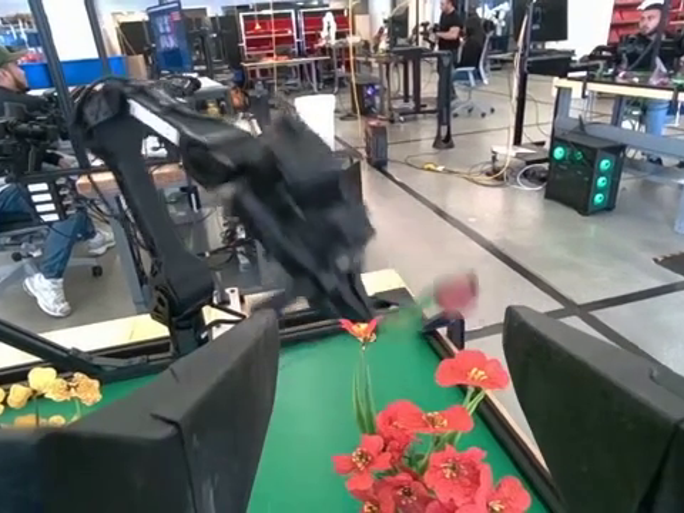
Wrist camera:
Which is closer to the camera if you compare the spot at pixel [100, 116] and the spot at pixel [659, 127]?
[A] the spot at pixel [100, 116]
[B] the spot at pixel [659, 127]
A
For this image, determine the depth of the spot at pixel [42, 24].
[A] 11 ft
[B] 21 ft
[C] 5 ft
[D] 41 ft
C
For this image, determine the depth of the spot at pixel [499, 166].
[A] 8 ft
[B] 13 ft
B
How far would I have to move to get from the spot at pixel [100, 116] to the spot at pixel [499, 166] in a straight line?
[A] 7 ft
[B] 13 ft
B
